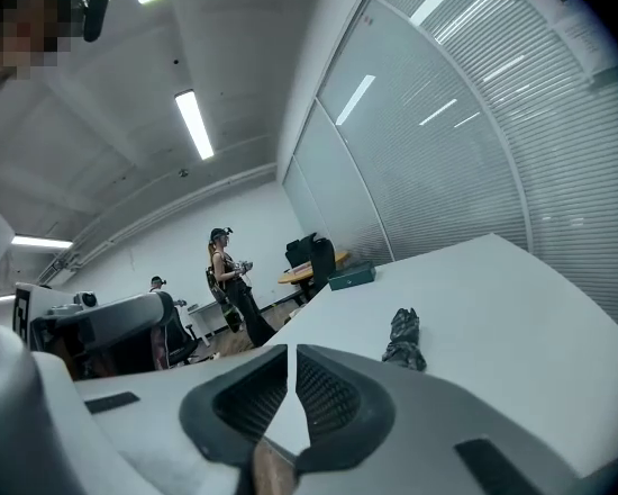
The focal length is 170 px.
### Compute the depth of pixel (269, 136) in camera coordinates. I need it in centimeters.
Depth: 289.2 centimeters.

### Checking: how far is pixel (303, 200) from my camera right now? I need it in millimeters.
Close to 2818 millimeters.

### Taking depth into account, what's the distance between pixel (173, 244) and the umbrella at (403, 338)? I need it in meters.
Best guess: 3.883 meters.

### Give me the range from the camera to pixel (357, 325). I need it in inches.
Pixel (357, 325) sits about 19.9 inches away.

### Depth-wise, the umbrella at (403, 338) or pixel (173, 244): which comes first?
That's the umbrella at (403, 338).

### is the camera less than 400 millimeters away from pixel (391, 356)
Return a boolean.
true

